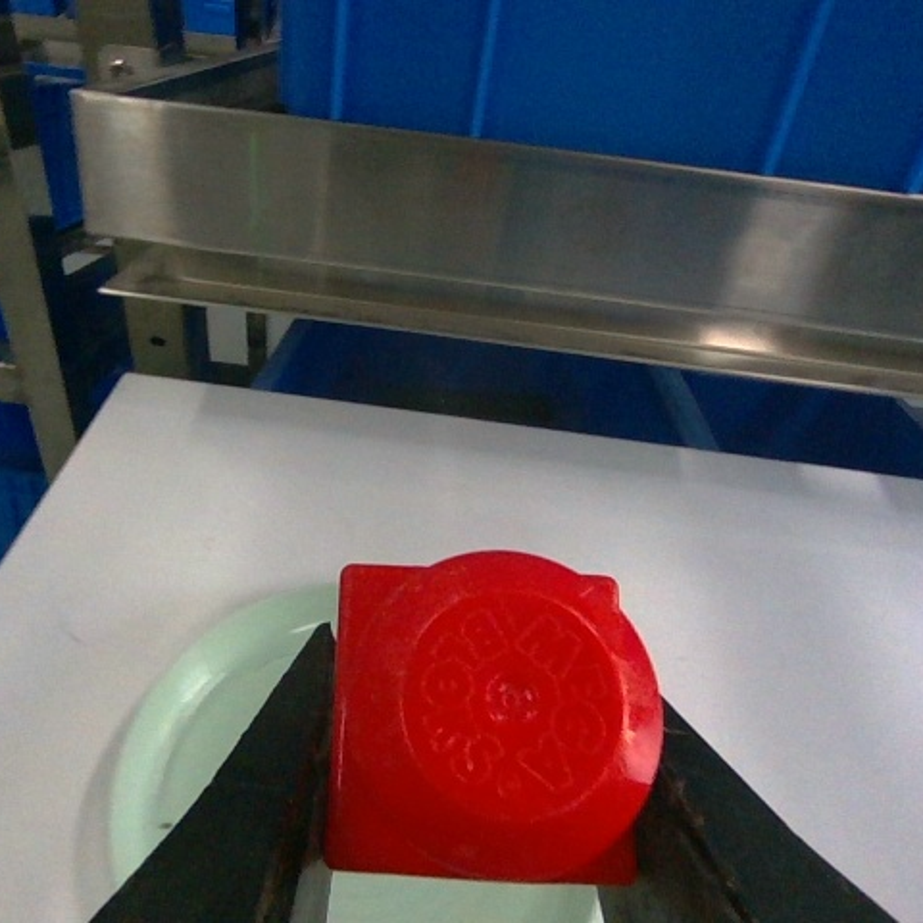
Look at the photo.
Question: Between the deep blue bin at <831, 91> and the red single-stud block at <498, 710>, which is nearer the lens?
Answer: The red single-stud block

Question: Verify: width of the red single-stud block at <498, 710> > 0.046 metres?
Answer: No

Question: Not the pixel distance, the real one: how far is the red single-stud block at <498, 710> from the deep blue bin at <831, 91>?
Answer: Roughly 0.376 metres

